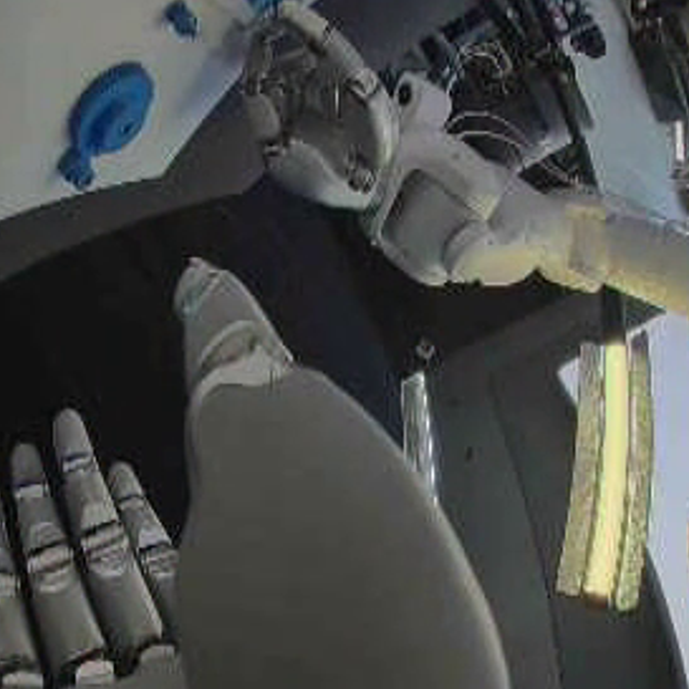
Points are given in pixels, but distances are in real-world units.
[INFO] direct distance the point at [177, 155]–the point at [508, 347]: 3.16m.
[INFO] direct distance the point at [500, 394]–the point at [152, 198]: 2.78m.
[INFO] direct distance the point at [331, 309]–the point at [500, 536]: 1.51m.
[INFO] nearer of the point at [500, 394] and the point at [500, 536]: The point at [500, 536].
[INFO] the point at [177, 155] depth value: 0.35m.
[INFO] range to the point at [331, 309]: 2.16m.
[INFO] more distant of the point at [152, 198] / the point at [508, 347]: The point at [508, 347].
